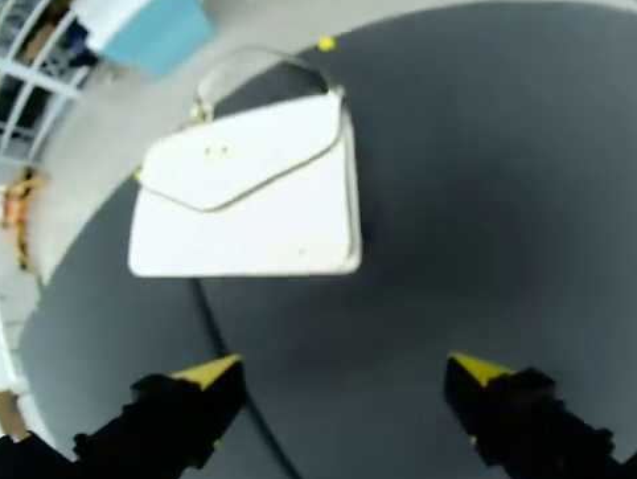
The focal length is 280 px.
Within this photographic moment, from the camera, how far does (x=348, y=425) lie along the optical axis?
217 millimetres

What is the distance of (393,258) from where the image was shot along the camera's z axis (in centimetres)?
21.8

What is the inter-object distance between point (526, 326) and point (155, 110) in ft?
5.87

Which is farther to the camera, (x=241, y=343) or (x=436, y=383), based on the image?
(x=241, y=343)

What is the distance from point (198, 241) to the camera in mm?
194

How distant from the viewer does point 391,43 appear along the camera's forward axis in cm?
23.0

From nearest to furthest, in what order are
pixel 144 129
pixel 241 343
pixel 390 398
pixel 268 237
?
pixel 268 237 < pixel 390 398 < pixel 241 343 < pixel 144 129

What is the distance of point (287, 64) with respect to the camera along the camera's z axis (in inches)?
10.15

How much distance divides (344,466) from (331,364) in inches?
4.72

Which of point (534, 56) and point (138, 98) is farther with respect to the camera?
point (138, 98)

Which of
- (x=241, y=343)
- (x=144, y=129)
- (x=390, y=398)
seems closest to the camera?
(x=390, y=398)

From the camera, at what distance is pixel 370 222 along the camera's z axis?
0.739 feet

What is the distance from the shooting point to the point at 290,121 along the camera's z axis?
0.19 meters

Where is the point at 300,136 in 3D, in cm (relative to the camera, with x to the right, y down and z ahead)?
(-1.3, -7.0, 18.2)

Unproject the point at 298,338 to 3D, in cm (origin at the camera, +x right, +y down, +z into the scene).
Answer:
(-1.9, 8.5, 23.5)

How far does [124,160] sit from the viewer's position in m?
1.35

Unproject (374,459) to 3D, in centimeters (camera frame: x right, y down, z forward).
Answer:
(4.9, 21.2, 20.7)

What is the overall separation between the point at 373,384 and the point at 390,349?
0.04 metres

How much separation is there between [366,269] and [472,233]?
3.62 inches

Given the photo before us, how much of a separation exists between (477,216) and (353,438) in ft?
0.75

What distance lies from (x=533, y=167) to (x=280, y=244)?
22.2 centimetres

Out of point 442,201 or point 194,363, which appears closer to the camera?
point 442,201

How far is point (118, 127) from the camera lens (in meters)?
1.40
